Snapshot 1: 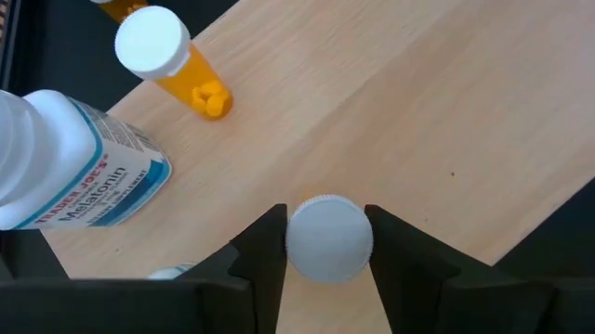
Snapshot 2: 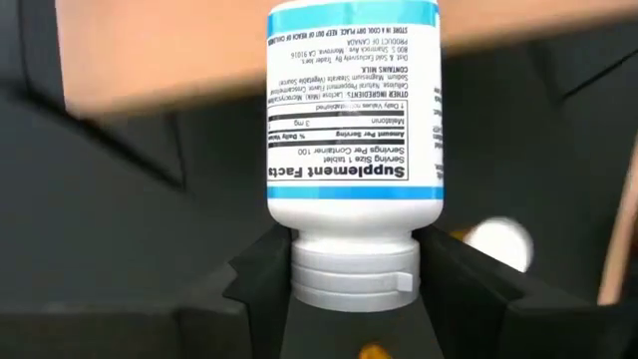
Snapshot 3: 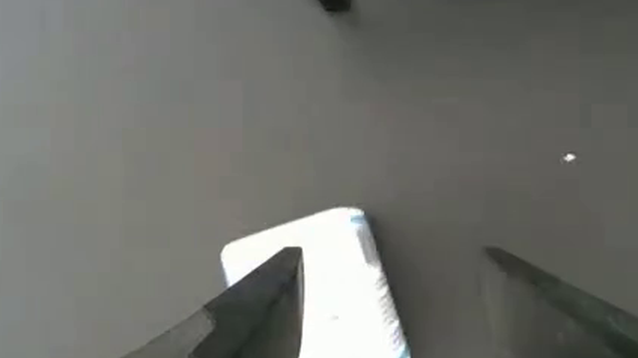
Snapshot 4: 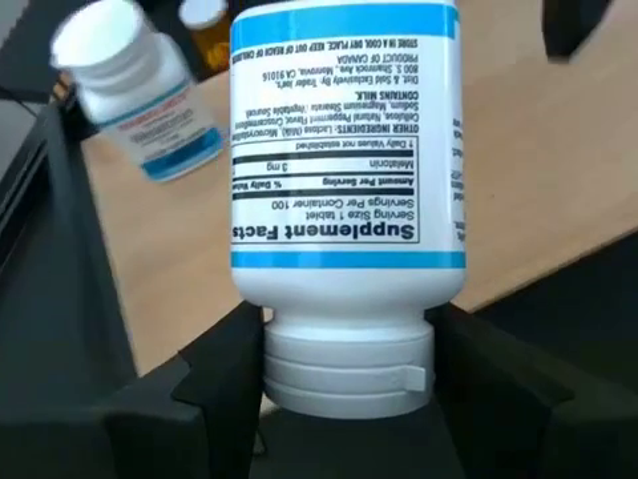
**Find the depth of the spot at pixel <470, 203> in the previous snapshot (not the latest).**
18.1 cm

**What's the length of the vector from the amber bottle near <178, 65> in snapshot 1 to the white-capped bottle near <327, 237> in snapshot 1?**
8.2 cm

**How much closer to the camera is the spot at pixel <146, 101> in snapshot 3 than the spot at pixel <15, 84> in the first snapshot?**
12.2 cm

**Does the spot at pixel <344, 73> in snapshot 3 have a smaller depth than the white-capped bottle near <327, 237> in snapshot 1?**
No

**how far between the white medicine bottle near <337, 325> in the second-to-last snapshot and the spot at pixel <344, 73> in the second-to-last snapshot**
10.6 cm

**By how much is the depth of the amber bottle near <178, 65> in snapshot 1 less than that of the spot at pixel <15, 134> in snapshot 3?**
13.4 cm

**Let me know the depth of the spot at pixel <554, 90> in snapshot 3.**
17.5 cm

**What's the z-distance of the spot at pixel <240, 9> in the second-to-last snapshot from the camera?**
21.3 cm

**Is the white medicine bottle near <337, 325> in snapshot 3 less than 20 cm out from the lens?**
Yes

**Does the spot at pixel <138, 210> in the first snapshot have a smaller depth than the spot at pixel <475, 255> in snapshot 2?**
No

